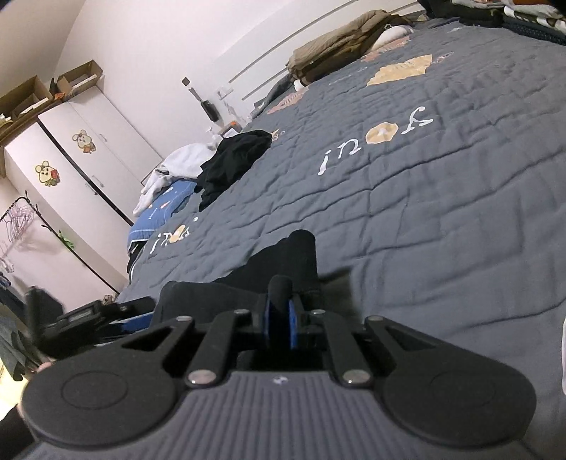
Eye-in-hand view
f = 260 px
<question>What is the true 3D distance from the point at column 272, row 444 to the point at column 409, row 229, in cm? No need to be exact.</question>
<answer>It comes to 22 cm.</answer>
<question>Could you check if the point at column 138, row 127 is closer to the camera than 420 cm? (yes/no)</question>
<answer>Yes.</answer>
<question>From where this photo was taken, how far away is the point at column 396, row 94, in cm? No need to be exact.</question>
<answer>The point at column 396, row 94 sits about 44 cm away.</answer>
